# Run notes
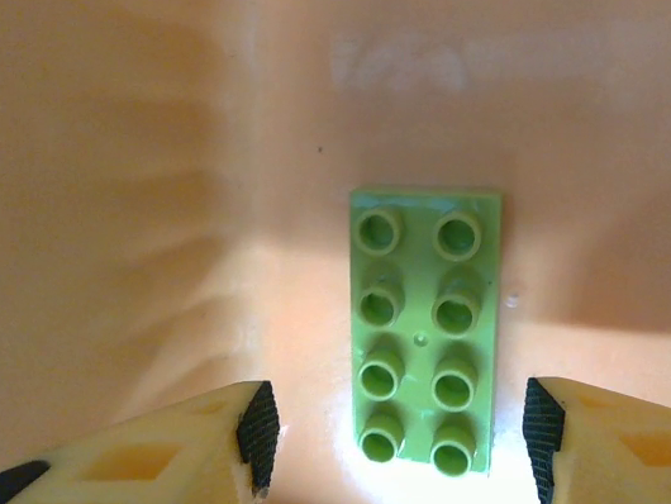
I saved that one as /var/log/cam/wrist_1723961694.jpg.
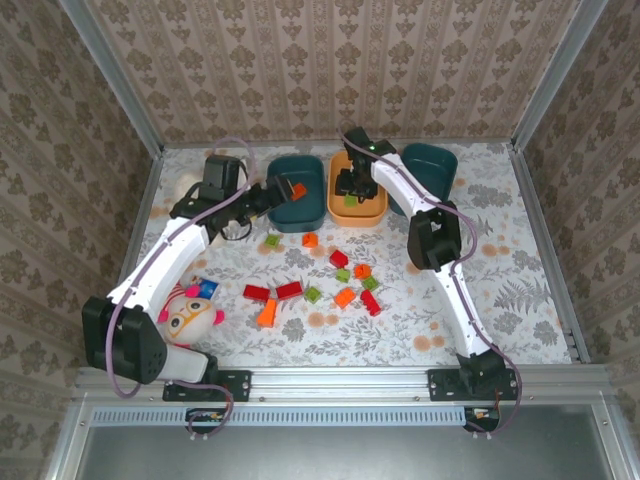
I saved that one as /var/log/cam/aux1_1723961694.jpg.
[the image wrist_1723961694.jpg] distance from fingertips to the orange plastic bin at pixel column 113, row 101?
7.7 cm
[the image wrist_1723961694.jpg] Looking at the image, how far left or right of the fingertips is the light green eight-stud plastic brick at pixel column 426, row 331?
Right 0.6 cm
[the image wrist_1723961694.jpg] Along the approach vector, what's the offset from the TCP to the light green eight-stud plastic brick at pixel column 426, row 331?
1.6 cm
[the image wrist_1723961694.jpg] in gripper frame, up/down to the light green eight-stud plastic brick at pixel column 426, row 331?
Up 0.4 cm
